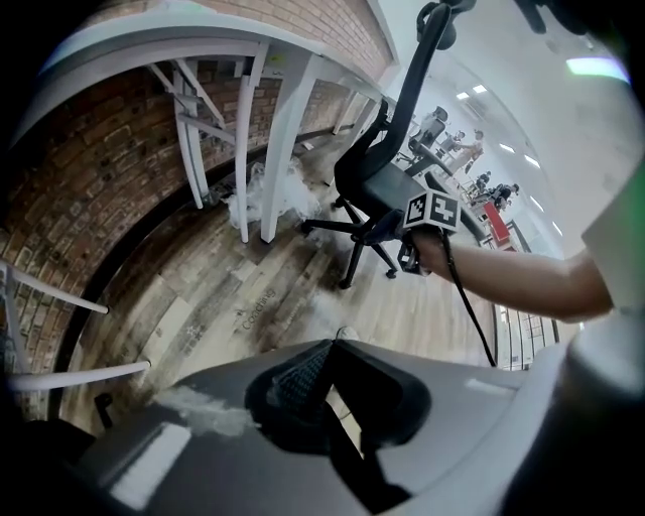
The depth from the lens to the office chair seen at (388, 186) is 52.8 cm.
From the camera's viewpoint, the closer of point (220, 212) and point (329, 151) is point (220, 212).
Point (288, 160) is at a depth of 39.2 cm.
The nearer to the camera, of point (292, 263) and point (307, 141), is point (292, 263).
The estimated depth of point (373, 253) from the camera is 100.9 cm.
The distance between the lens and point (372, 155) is 38.6 cm.
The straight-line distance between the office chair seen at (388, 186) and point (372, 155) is 17.7 cm.
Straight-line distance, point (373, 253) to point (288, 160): 78.6 cm.
